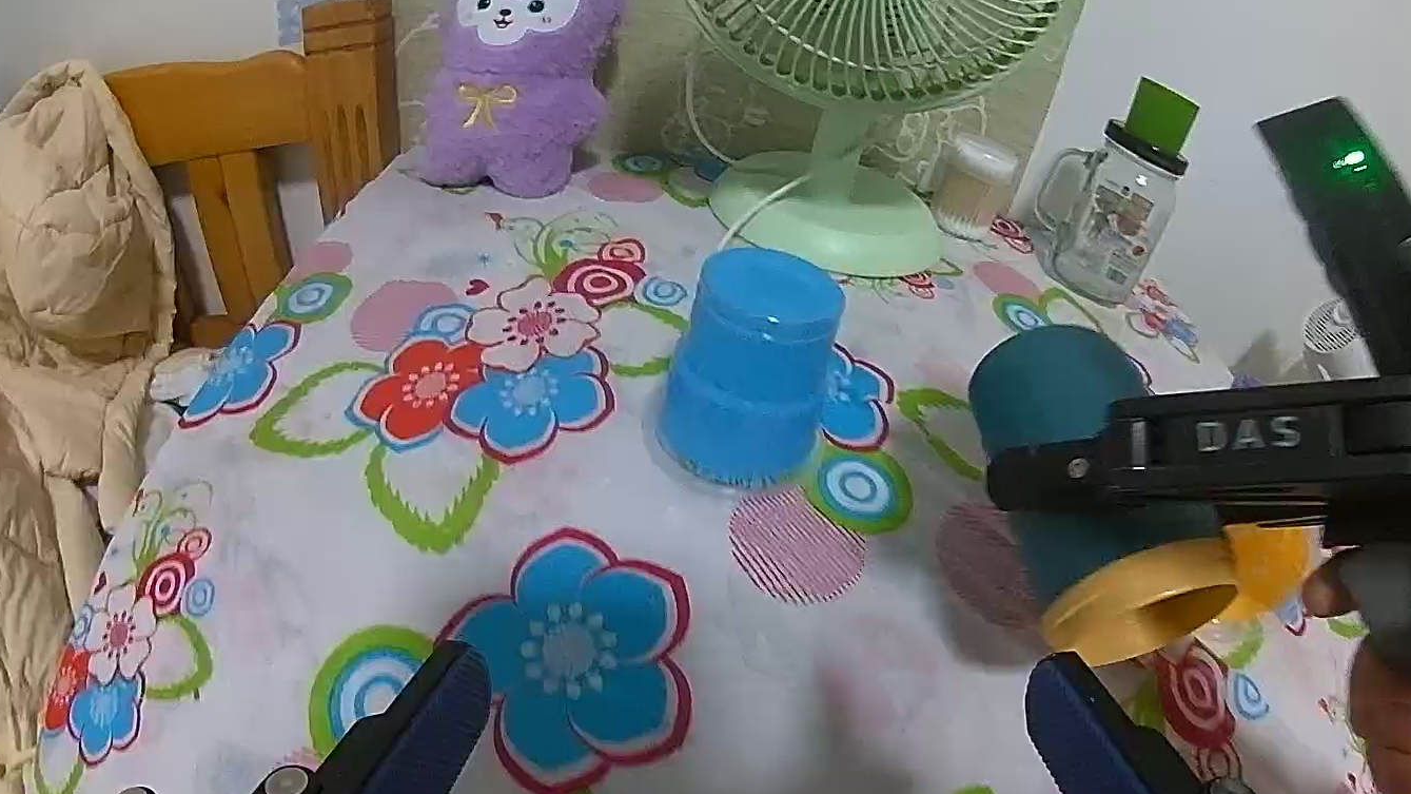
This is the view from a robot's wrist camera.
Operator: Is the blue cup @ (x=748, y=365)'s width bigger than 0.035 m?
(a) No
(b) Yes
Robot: b
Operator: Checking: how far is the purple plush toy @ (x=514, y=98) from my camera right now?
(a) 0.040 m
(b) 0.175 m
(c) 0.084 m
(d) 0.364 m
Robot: d
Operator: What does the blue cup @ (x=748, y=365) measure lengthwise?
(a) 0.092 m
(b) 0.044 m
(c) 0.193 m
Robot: a
